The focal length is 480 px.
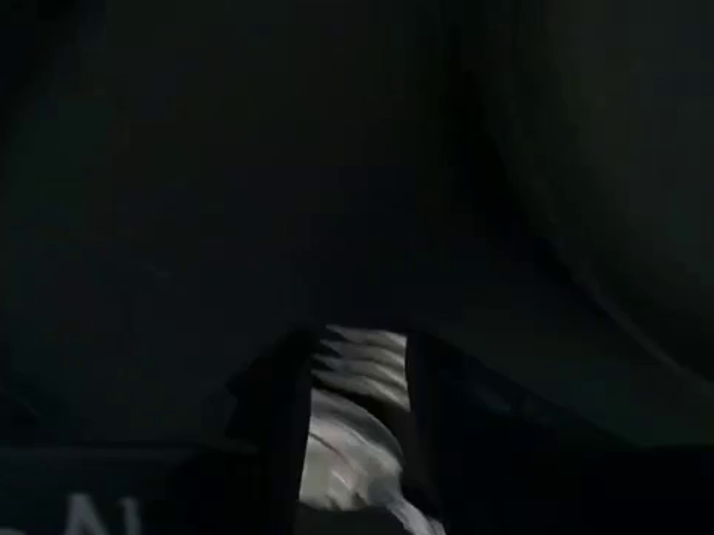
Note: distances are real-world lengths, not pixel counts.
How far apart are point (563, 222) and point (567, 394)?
0.170ft

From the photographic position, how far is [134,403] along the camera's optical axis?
167 millimetres

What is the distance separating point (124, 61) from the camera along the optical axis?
0.491ft

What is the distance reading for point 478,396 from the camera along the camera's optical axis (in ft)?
0.246

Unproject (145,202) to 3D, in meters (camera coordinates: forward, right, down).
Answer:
(0.156, -0.071, -0.022)

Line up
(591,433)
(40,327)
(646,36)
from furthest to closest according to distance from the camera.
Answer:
(40,327) > (646,36) > (591,433)

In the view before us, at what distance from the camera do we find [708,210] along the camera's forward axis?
13.7 centimetres

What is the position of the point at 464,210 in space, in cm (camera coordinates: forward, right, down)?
(14.5, 3.2, -1.7)

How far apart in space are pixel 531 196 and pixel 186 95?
110 mm

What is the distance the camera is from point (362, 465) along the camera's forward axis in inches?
5.81

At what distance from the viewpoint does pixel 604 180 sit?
13.9cm

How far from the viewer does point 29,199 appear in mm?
159

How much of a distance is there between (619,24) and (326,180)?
0.089 meters

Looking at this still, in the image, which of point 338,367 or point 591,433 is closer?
point 591,433

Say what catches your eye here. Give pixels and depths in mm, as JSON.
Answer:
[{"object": "silver tines", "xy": [362, 357], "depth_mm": 151}]

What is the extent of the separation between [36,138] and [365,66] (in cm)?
11.3

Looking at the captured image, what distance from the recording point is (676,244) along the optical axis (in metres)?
0.139

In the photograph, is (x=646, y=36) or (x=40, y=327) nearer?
(x=646, y=36)
